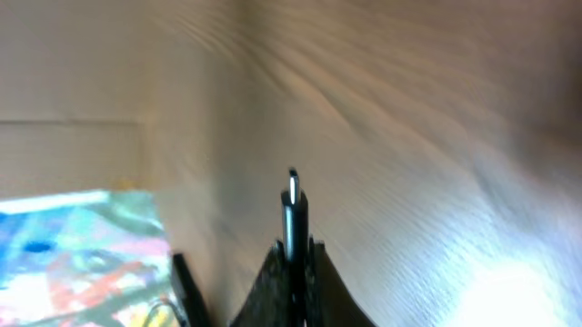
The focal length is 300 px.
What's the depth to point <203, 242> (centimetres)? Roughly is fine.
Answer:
~45 centimetres
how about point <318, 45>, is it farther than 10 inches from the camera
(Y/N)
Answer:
N
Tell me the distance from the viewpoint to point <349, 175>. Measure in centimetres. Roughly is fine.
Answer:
~19 centimetres
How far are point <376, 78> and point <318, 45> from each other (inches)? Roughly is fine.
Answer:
~2 inches
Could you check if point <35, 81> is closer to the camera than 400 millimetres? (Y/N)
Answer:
N
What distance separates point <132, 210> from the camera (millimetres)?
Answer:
~882 millimetres
